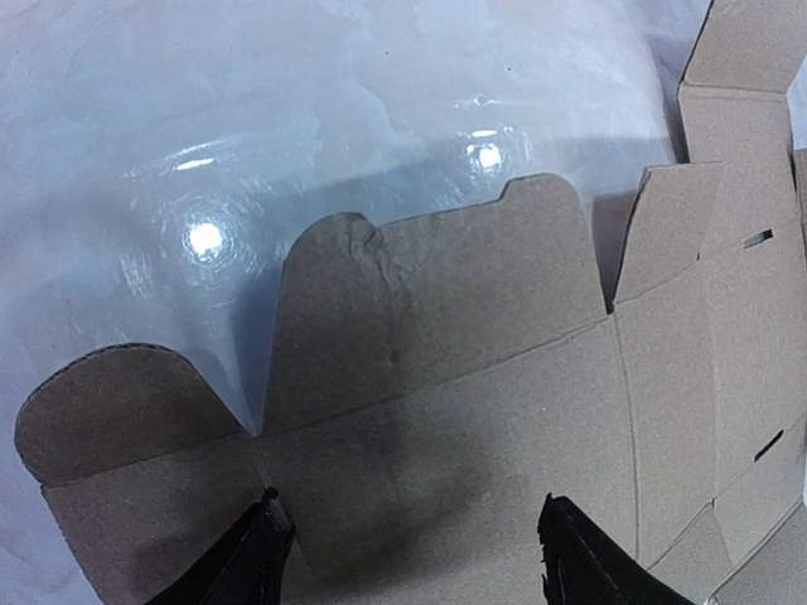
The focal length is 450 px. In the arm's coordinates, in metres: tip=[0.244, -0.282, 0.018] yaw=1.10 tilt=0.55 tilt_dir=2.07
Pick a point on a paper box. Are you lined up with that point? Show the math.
Paper box: at (460, 377)
Where the gripper would land: (397, 506)
Offset right in the picture ≈ 0.017 m
Offset up in the picture ≈ 0.032 m
Picture right, in the arm's axes = (cos(yaw), sin(yaw)) = (cos(1.10), sin(1.10)) = (0.454, 0.891)
Picture up, in the arm's axes = (-sin(yaw), cos(yaw)) = (-0.891, 0.454)
Move = offset right × picture right + offset up × picture up = 0.017 × (0.454, 0.891) + 0.032 × (-0.891, 0.454) = (-0.021, 0.030) m
Target = tip + move = (0.244, -0.282) + (-0.021, 0.030) = (0.223, -0.252) m
Length of the move = √((-0.021)² + 0.030²) = 0.037 m
Lined up (within 0.02 m)? 0.037 ≥ 0.02, so no
